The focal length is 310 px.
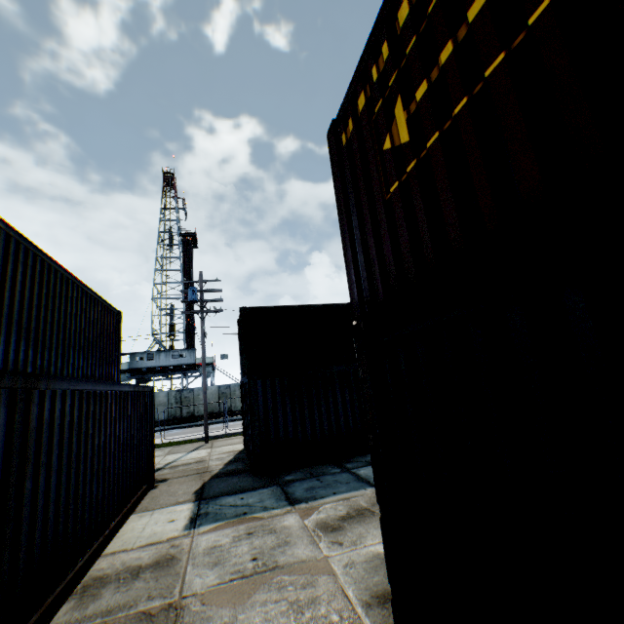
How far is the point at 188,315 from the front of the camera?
4259 cm

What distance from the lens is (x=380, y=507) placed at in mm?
3162

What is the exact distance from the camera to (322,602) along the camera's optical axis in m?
3.68

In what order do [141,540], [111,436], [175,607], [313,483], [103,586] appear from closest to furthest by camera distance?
1. [175,607]
2. [103,586]
3. [141,540]
4. [111,436]
5. [313,483]

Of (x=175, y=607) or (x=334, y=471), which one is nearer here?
(x=175, y=607)

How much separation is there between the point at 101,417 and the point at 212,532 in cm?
301

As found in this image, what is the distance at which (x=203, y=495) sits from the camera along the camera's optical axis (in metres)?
8.09

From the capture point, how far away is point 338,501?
667cm

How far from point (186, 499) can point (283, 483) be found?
8.08 feet

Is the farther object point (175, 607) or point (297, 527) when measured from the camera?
point (297, 527)

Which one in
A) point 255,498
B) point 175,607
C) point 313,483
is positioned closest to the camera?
point 175,607

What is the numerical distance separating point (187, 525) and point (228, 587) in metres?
2.69

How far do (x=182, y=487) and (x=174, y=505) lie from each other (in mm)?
1602

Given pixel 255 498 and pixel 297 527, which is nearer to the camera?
pixel 297 527

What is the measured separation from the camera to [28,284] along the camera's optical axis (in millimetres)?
6324

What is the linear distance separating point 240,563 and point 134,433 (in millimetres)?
4863

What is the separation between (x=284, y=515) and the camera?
629cm

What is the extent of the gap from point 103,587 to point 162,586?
0.93m

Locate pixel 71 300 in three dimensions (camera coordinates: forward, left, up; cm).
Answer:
(818, 630, 29)

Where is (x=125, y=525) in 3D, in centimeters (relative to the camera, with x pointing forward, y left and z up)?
(673, 403, -460)

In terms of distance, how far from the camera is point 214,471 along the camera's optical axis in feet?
34.6

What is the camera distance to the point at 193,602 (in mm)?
3945

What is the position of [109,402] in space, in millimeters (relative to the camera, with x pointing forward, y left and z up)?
(6371, 4131, -1842)
